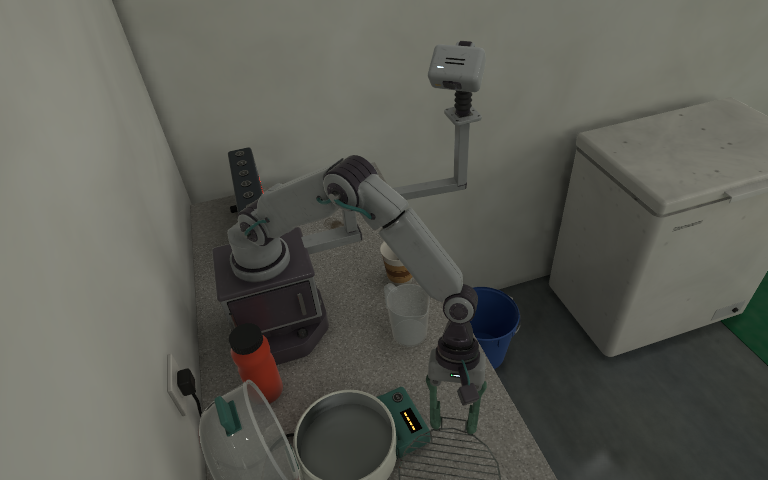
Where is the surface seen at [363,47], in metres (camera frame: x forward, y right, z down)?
(1.568, -0.062, -0.579)

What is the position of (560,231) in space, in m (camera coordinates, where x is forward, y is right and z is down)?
(2.239, 0.759, -0.037)

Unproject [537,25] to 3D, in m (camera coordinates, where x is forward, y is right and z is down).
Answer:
(1.701, 0.501, -0.700)

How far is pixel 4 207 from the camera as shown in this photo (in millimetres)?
516

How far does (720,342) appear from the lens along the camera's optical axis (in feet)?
7.261

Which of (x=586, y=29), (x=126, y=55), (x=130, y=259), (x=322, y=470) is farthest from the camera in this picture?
(x=586, y=29)

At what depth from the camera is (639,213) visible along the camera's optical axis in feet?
5.655

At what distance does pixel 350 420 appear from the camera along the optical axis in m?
1.032

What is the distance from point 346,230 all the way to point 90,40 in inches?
24.48

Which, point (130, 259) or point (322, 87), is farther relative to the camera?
point (322, 87)

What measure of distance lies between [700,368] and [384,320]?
5.227ft

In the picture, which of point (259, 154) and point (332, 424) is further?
point (259, 154)

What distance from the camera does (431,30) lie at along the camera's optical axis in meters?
1.600

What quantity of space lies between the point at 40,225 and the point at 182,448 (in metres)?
0.494

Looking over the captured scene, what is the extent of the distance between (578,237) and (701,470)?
0.925m

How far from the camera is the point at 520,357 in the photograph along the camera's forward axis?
222.3 centimetres

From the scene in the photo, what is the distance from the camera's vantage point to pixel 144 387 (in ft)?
2.585

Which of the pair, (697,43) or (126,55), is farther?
(697,43)

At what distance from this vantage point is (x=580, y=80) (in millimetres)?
1893

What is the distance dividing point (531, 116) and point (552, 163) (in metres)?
0.271

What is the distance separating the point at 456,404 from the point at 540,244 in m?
1.484

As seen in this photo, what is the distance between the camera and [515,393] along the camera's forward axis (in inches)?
82.56

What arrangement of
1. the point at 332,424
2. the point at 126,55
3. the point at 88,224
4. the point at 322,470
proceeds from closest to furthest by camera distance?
1. the point at 88,224
2. the point at 322,470
3. the point at 332,424
4. the point at 126,55
